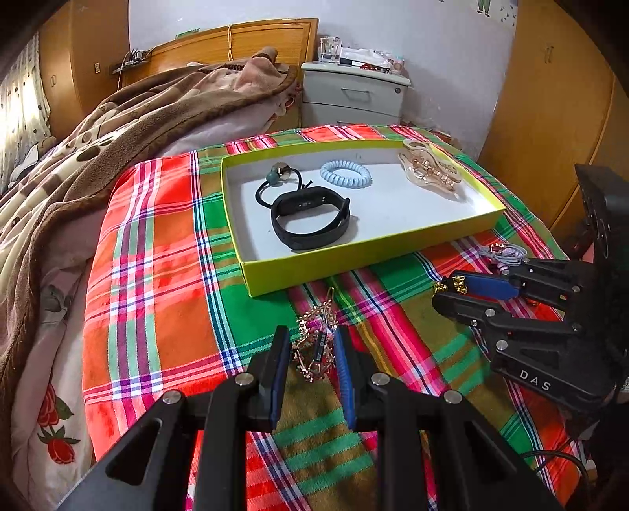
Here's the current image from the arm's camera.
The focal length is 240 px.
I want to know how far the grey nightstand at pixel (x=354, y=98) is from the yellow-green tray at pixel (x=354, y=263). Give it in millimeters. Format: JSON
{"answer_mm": 853}
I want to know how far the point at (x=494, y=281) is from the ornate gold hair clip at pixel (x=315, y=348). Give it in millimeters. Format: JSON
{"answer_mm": 135}
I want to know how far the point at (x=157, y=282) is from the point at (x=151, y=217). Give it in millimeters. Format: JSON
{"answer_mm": 82}
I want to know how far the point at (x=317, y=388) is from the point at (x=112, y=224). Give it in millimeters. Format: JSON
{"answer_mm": 257}
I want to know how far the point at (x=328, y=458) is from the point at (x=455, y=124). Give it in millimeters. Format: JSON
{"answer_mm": 1533}
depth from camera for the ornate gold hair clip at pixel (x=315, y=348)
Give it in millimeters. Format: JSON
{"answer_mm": 129}
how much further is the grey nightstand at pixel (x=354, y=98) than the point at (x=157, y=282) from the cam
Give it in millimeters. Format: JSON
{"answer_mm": 566}
